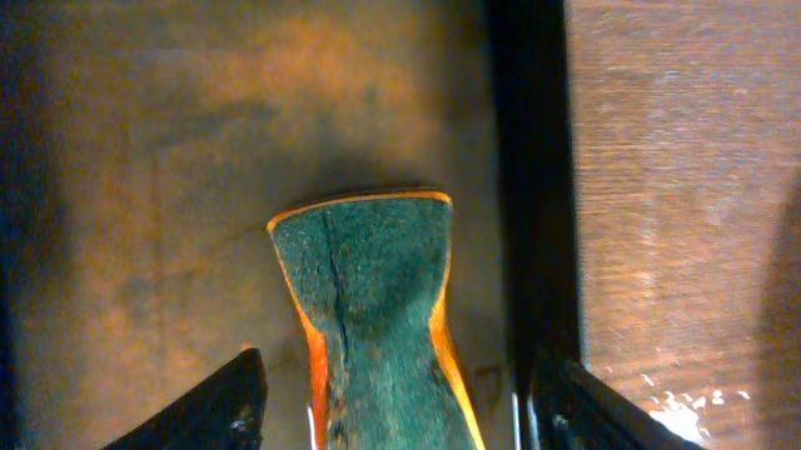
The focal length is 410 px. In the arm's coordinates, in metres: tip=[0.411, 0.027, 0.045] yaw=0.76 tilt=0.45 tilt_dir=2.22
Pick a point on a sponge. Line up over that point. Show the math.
Sponge: pixel (363, 245)
Going straight down, the gripper lands at: (393, 340)
Gap right in the picture ≈ -0.008 m
Gap up in the picture ≈ 0.027 m
Picture right, in the arm's axes = (cos(yaw), sin(yaw)) = (cos(0.76), sin(0.76)) = (0.725, 0.689)
Picture up, in the arm's axes = (-sin(yaw), cos(yaw)) = (-0.689, 0.725)
Move = gap right × picture right + gap up × picture up = -0.008 × (0.725, 0.689) + 0.027 × (-0.689, 0.725) = (-0.024, 0.014) m
Target = tip + move = (0.411, 0.027) + (-0.024, 0.014) = (0.387, 0.041) m
Length of the move = √((-0.024)² + 0.014²) = 0.028 m
Already lined up (within 0.02 m)? 0.028 ≥ 0.02, so no
